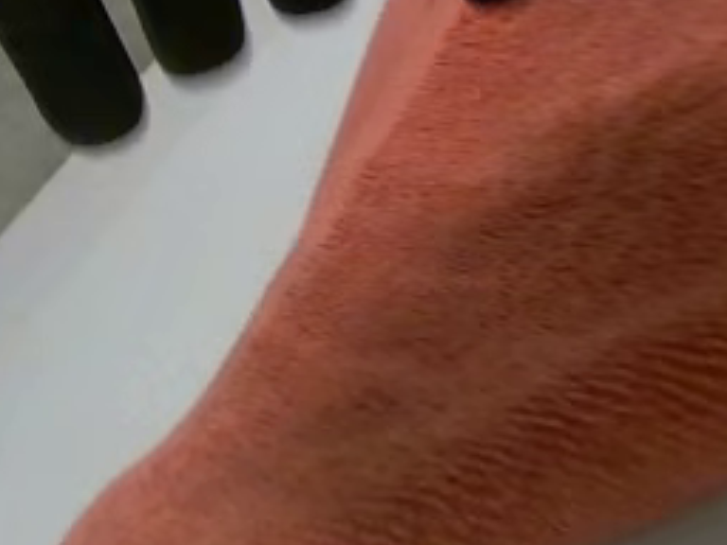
Checking: how far is the point at [137, 200] from my camera right now? Answer in inches. Answer: 17 inches
How far from the point at [44, 367] is the point at [72, 237]? Answer in inches. Answer: 4 inches
Say the depth of the point at [95, 185]. Answer in inches. Answer: 20 inches
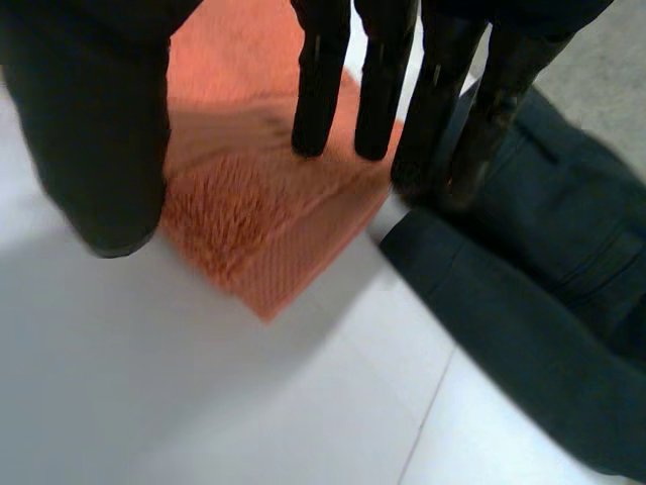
Checking: how far is the point at [427, 408] from my camera right now? Answer in inches. Answer: 6 inches
How far from the point at [427, 408] is the point at [626, 101]? Answer in inches. Answer: 21 inches
Say the depth of the point at [555, 62]. Answer in inches. Answer: 21 inches
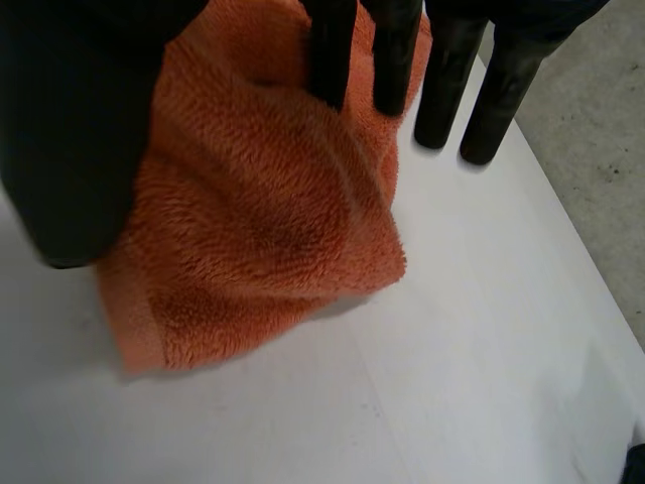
Checking: how far is the point at [255, 345] from my camera right now? Answer in inches. Answer: 5 inches
How far from the point at [570, 184] is the point at [621, 120]? Answer in inches. Answer: 4 inches
Say the depth of the point at [639, 366]. Answer in inches. Answer: 19 inches
